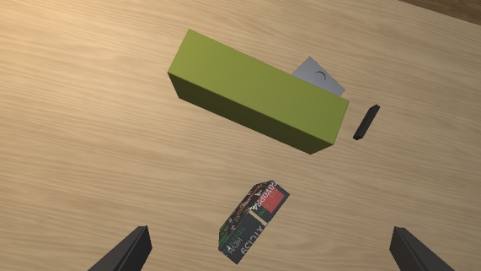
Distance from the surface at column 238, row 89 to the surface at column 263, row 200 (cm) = 15.2
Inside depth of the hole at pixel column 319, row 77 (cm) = 0.4
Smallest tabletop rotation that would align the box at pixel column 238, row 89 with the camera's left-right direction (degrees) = 23
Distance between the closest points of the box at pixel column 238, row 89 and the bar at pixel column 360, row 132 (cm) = 5.7
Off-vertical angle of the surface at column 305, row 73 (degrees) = 90
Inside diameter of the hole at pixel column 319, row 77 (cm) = 2.0
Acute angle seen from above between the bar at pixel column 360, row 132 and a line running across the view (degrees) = 57
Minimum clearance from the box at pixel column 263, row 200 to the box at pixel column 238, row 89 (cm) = 8.0
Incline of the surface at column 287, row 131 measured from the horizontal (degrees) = 90
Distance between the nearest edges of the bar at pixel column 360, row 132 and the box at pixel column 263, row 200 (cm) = 17.5
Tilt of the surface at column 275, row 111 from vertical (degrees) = 90
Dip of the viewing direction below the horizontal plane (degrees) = 78
